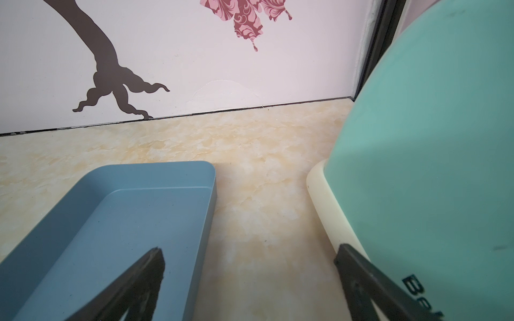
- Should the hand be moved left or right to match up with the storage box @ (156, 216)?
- left
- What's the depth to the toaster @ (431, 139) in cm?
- around 9.3 centimetres
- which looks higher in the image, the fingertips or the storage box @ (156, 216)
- the storage box @ (156, 216)
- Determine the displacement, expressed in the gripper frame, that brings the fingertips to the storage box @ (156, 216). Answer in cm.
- left 12.5 centimetres / down 8.3 centimetres / forward 11.3 centimetres
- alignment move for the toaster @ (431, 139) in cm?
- right 9.2 centimetres / up 5.3 centimetres
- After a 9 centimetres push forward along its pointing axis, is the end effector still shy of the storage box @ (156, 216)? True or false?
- true
